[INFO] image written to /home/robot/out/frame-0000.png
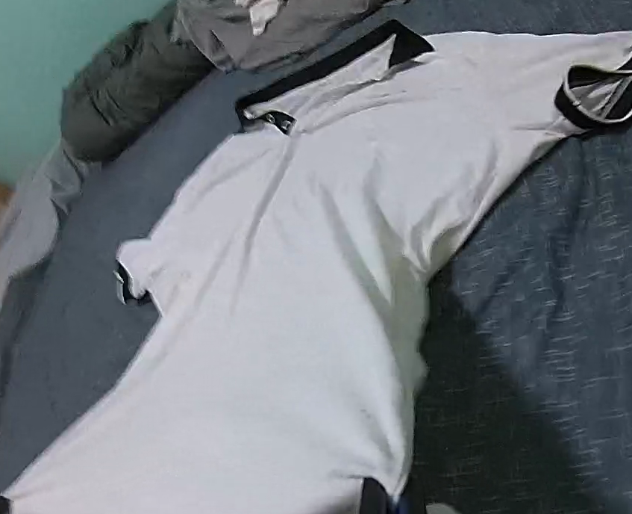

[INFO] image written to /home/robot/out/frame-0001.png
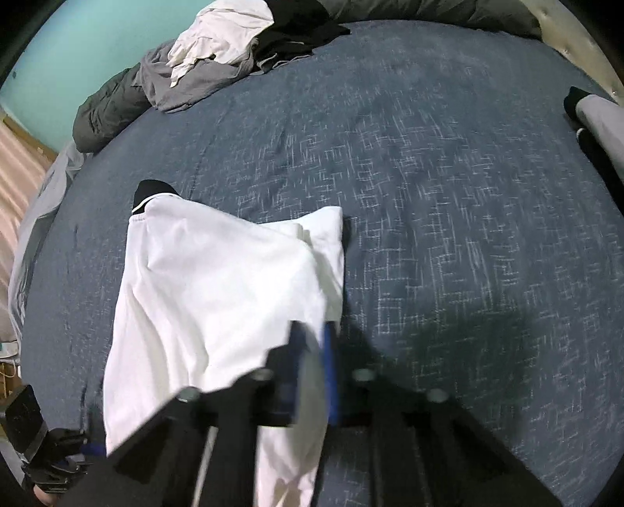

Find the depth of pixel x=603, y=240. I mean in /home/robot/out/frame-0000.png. approx. 9.8 inches
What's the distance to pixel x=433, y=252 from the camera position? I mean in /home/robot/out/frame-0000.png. approx. 12.6 inches
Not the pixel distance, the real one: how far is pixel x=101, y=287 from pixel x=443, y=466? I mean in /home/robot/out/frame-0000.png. approx. 28.2 inches
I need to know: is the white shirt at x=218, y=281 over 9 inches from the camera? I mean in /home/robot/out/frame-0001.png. no
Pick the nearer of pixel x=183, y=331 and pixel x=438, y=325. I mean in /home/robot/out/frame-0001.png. pixel x=438, y=325
